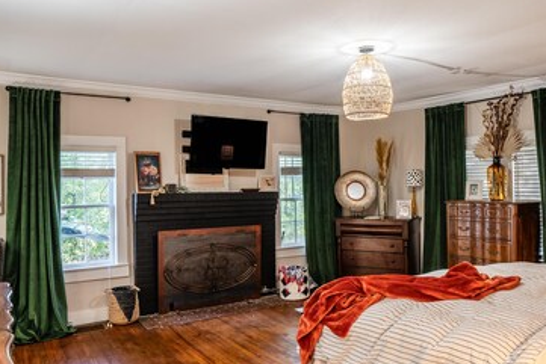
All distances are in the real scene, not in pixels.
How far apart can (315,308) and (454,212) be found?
3.11 m

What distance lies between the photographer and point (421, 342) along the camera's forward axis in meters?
2.05

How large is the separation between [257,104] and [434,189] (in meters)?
2.55

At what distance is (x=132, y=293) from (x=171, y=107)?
2.16 m

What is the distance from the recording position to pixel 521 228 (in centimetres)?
460

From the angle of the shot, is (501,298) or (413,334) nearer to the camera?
(413,334)

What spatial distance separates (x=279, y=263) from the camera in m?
6.40

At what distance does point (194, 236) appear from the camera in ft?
18.4

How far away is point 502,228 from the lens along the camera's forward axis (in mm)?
4694

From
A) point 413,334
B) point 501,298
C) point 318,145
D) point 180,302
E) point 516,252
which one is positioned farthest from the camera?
point 318,145

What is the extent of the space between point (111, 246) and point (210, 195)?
1.23 metres

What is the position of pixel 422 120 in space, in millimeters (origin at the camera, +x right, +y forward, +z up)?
(2057, 6256, 843)

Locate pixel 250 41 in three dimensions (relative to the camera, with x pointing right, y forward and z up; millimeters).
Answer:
(-165, 3676, 1094)

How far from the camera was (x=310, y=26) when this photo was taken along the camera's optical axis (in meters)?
3.28

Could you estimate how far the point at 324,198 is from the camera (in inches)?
259

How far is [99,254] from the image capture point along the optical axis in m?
5.34

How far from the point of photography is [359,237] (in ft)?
20.7

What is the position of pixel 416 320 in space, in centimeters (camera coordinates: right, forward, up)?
(69, 219, -67)

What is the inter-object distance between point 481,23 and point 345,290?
2085mm

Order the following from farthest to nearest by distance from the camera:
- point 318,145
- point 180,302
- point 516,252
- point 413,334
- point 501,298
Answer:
point 318,145 → point 180,302 → point 516,252 → point 501,298 → point 413,334

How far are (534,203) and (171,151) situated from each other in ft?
13.4

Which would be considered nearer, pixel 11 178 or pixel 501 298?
pixel 501 298

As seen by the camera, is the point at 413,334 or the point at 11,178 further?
the point at 11,178
